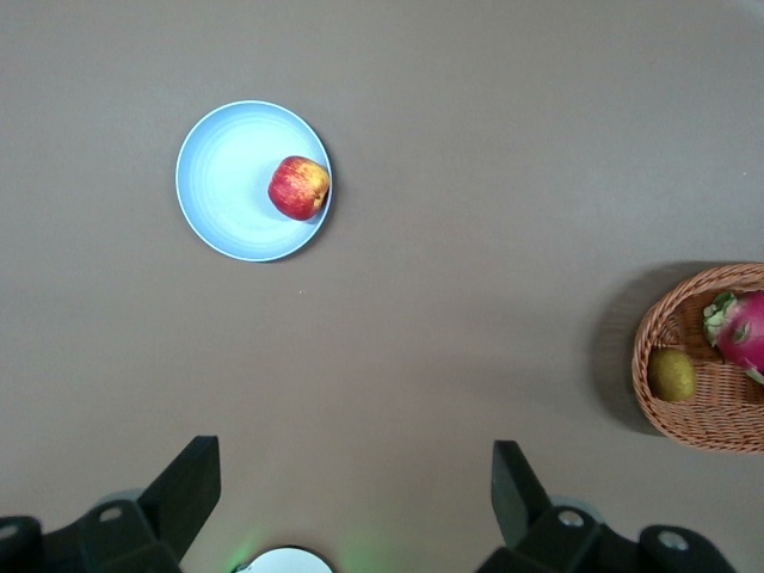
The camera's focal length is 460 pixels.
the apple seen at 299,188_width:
6.4 cm
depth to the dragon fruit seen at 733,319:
54.5 cm
